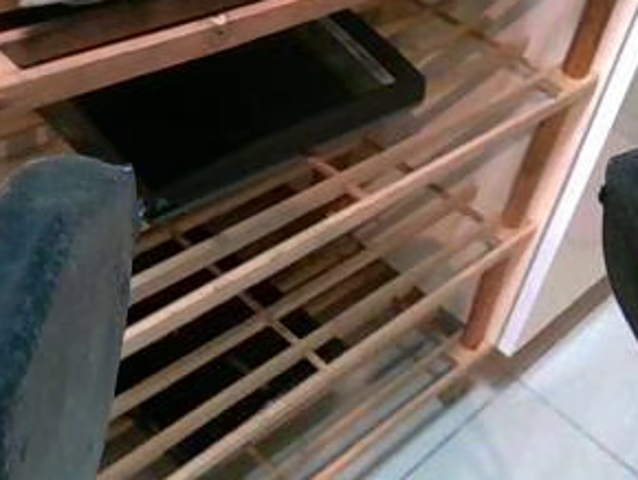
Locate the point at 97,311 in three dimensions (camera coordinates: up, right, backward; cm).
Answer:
(-0.6, -2.1, -8.4)

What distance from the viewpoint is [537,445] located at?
1.060 meters

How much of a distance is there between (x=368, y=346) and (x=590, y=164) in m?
0.286

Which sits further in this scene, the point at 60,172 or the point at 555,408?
the point at 555,408

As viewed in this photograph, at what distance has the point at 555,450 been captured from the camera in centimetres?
106.0

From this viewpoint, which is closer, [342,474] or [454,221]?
[454,221]

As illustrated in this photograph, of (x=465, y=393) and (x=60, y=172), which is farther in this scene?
(x=465, y=393)

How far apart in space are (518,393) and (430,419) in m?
0.124

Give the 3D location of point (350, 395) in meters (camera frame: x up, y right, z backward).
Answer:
(-0.166, 0.034, -0.995)

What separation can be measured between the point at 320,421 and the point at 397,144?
395mm

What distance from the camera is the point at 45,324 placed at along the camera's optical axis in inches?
2.64

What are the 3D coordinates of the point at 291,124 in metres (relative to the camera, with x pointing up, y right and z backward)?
(0.083, -0.020, -0.620)

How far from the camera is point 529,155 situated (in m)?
0.855

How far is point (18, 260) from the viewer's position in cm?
7.0

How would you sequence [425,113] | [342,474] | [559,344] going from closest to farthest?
[425,113] < [342,474] < [559,344]

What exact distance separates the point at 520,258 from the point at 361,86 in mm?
357

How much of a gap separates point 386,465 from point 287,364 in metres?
0.304

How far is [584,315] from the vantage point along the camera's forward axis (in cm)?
121.0

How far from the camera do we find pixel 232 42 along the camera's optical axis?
0.405 m

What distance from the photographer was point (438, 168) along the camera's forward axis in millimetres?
675

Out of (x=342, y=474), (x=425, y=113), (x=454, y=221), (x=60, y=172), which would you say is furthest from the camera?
(x=342, y=474)

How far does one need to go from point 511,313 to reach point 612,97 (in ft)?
0.973

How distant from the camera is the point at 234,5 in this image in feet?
1.353
